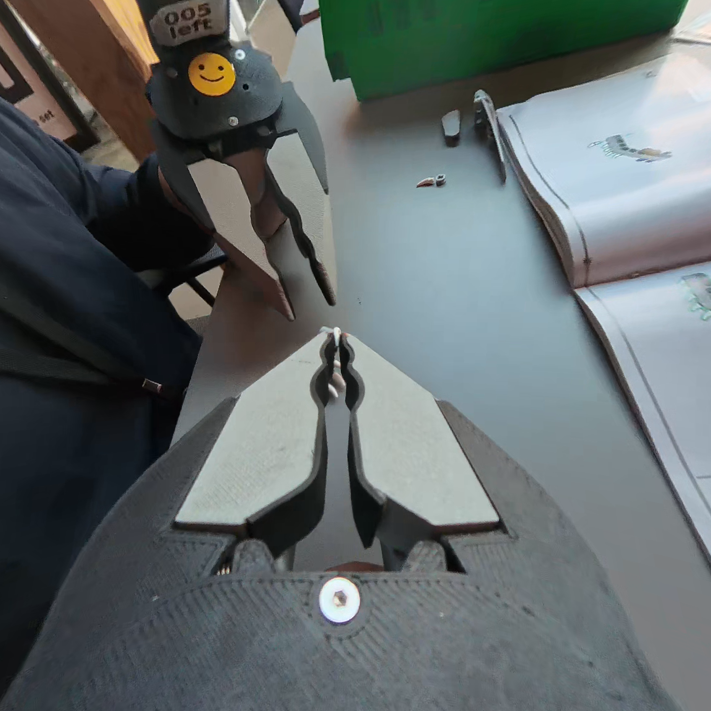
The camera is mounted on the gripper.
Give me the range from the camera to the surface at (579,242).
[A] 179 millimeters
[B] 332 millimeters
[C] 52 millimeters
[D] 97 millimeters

A

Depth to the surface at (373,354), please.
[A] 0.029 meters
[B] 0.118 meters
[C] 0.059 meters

B

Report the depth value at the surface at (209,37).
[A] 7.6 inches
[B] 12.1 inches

A

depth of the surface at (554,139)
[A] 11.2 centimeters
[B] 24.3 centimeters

B

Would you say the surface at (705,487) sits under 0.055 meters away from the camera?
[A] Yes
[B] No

B

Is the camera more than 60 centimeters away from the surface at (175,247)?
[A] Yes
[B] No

B

